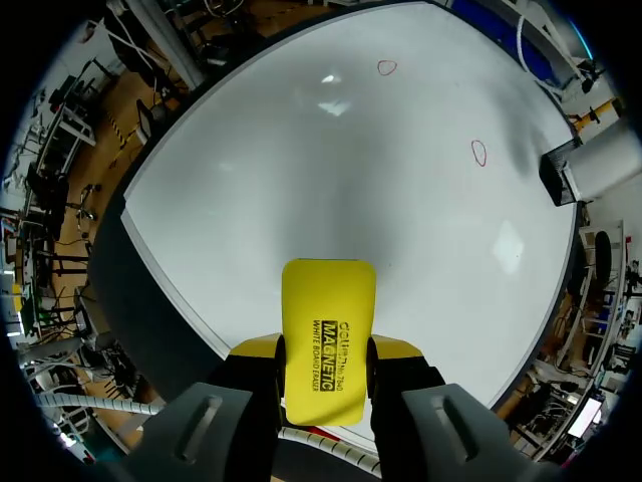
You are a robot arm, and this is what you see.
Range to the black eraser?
not found
How far away does the yellow eraser sit from the point where this was shot?
approximately 0.101 meters
